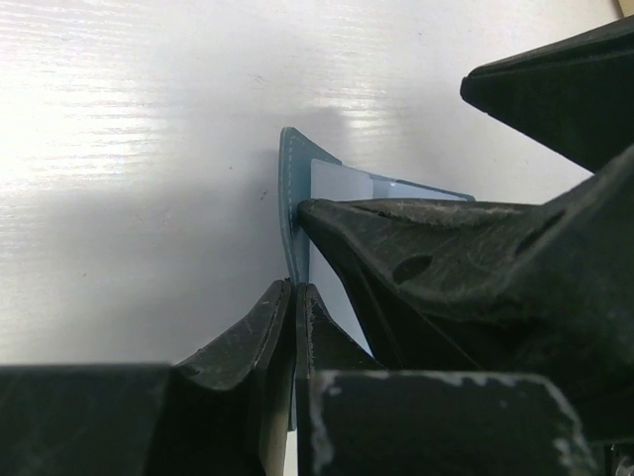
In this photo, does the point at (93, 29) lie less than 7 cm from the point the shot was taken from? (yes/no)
no
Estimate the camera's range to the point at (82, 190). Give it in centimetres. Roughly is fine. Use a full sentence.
The point at (82, 190) is at a depth of 16 cm.
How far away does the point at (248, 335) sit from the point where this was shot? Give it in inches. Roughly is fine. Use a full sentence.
The estimated depth of the point at (248, 335) from the camera is 4 in.
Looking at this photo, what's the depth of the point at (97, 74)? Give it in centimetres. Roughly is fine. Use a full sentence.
From where the picture was taken, the point at (97, 74) is about 16 cm away.
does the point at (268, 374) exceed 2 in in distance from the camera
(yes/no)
yes
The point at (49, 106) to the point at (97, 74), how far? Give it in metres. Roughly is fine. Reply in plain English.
Straight-line distance, the point at (49, 106) to the point at (97, 74): 0.02 m.
